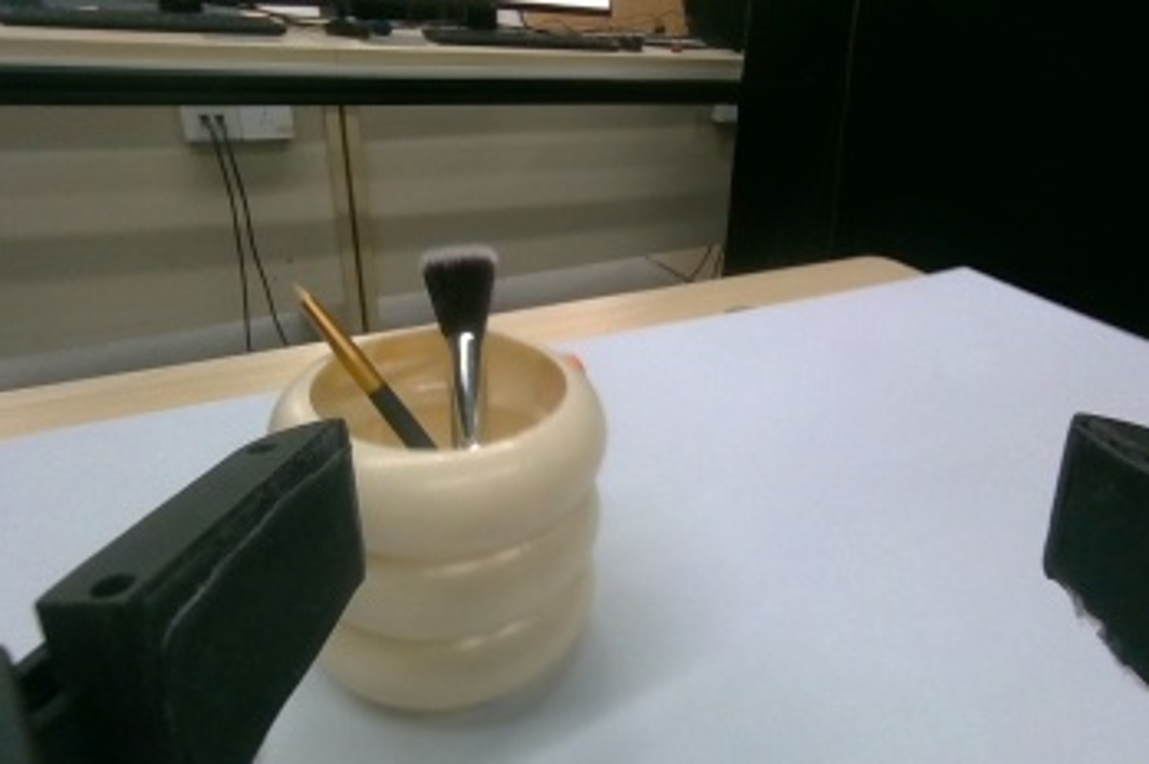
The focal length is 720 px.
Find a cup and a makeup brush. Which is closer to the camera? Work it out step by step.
Cup: pixel (465, 617), depth: about 20.9 cm
Makeup brush: pixel (459, 268), depth: about 23.7 cm
Depths: 20.9 < 23.7
Closer to the camera: cup
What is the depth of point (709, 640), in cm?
26.9
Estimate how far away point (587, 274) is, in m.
1.896
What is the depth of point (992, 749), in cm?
23.9
